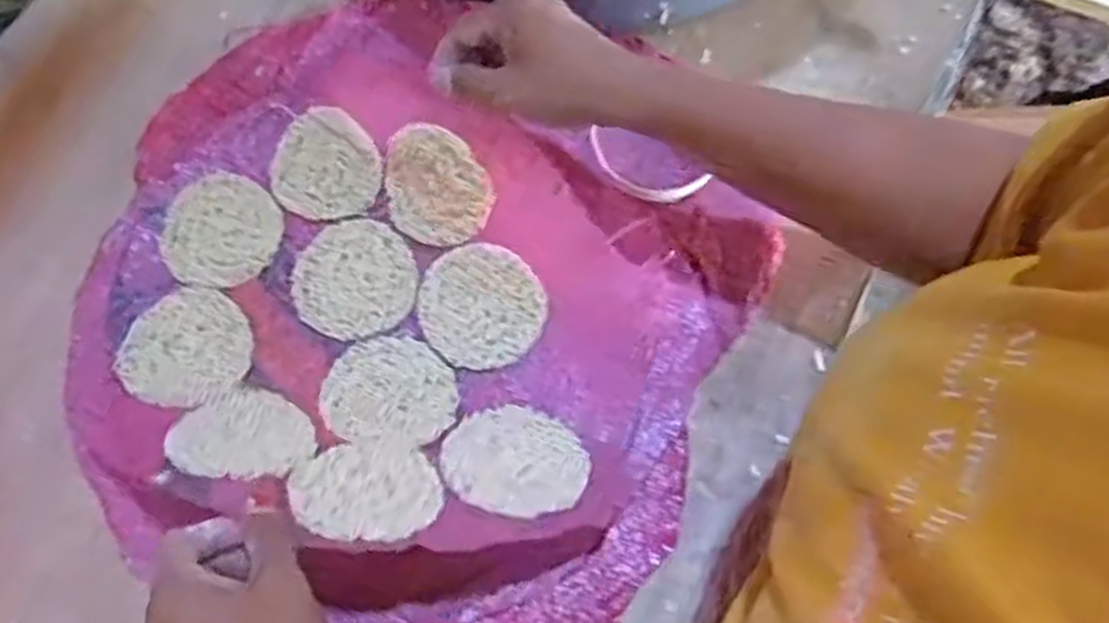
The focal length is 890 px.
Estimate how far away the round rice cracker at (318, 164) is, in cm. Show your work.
Edges: (323, 106), (323, 222)
Real span ~ 7.9 cm
Span in pixels = 222 - 106 = 116 px
Depth = focal length * real span / span in pixels = 890 * 7.9 / 116 = 60.6 cm
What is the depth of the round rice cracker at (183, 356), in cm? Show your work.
Edges: (116, 352), (253, 351)
Real span ~ 8.6 cm
Span in pixels = sqrt((253 - 116)**2 + (352 - 351)**2) = 137 px
Depth = focal length * real span / span in pixels = 890 * 8.6 / 137 = 55.9 cm
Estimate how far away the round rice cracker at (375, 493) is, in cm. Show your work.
Edges: (285, 491), (444, 491)
Real span ~ 8.3 cm
Span in pixels = 444 - 285 = 159 px
Depth = focal length * real span / span in pixels = 890 * 8.3 / 159 = 46.5 cm
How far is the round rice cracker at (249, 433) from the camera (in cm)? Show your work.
Edges: (164, 441), (317, 442)
Real span ~ 8.6 cm
Span in pixels = sqrt((317 - 164)**2 + (442 - 441)**2) = 153 px
Depth = focal length * real span / span in pixels = 890 * 8.6 / 153 = 50.0 cm
